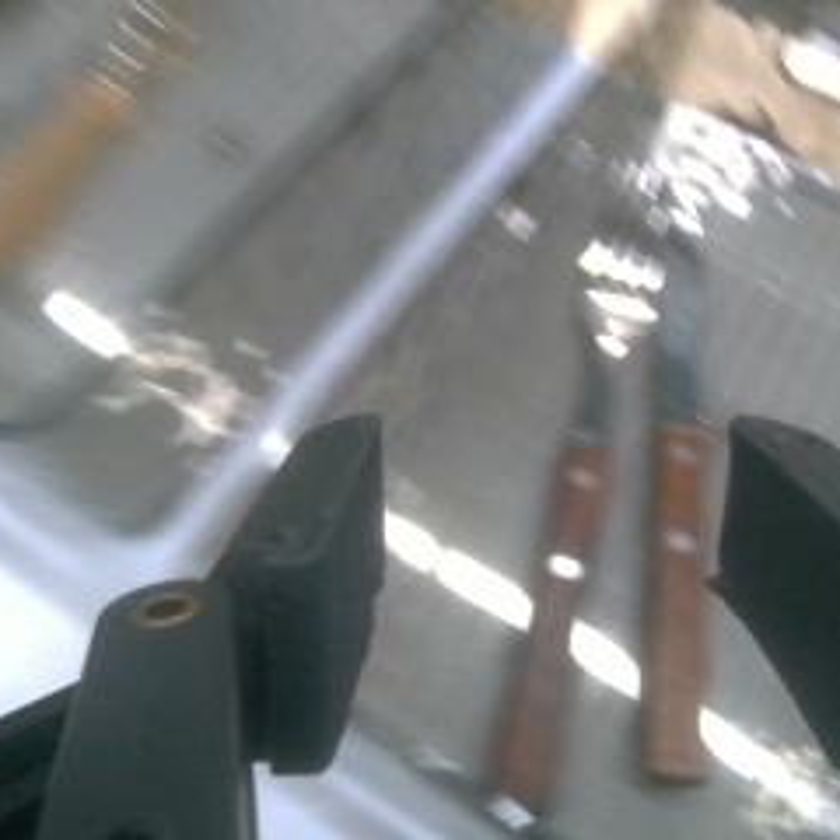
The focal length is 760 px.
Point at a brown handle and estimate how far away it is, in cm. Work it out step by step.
Pixel: (673, 663)
Endpoints: (673, 782), (676, 425)
Size in pixels = √((676 − 673)² + (782 − 425)²) = 357 px
Actual size ≈ 10.2 cm
Distance from the camera = focal length × actual size / size in pixels = 760 × 10.2 / 357 = 21.7 cm
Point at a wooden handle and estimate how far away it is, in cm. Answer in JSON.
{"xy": [8, 204], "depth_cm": 25.0}
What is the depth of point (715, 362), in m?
0.253
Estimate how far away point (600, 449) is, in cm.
23.5
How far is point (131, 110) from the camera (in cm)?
27.5
